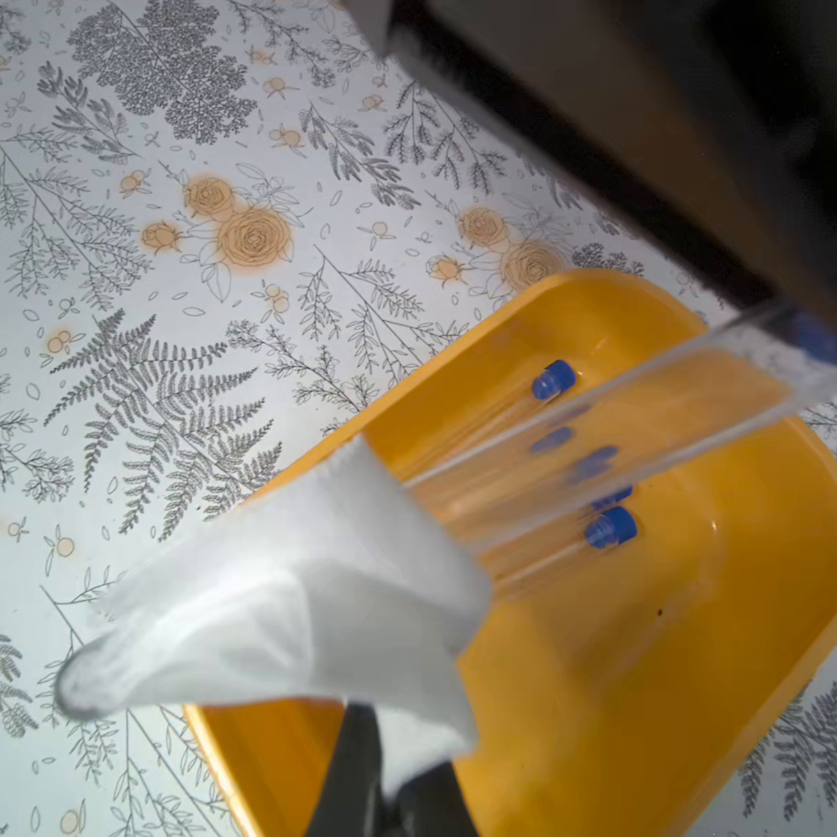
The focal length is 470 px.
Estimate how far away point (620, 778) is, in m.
0.175
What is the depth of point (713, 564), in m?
0.231
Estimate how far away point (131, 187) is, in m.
0.296
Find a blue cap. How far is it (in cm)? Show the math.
Position in the image: (610, 530)
Edge pixels: (587, 541), (633, 517)
Apparent span = sqrt((633 - 587)^2 + (541 - 517)^2) = 52 px
Actual span ≈ 2.4 cm
Depth = focal length * actual span / apparent span = 470 * 2.4 / 52 = 21.7 cm
